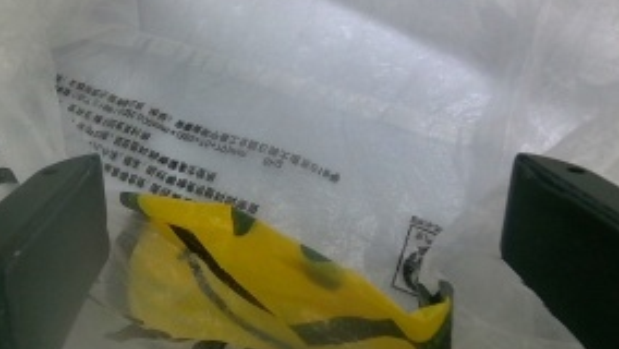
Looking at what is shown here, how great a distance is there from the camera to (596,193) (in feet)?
0.27

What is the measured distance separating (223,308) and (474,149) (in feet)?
0.33

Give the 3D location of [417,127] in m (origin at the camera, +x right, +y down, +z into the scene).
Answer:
(0.037, -0.016, 0.167)

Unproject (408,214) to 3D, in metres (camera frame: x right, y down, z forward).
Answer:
(0.028, 0.011, 0.141)

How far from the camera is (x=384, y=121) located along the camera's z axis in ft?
0.55

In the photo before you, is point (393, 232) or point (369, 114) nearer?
point (393, 232)

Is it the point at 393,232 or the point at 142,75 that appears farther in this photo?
the point at 142,75

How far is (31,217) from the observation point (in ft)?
0.22

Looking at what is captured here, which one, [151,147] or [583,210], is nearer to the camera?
[583,210]

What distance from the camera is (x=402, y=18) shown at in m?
0.19

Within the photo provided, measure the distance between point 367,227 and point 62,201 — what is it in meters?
0.09

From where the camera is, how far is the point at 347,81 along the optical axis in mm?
176

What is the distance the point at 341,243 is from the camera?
13.5 cm

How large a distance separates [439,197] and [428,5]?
8.7cm

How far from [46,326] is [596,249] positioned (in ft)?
0.28

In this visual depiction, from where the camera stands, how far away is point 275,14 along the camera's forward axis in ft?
0.62

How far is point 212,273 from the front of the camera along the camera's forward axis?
0.10 meters

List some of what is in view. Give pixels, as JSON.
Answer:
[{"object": "clear plastic bag", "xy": [293, 49]}, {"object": "yellow packet", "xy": [271, 286]}]
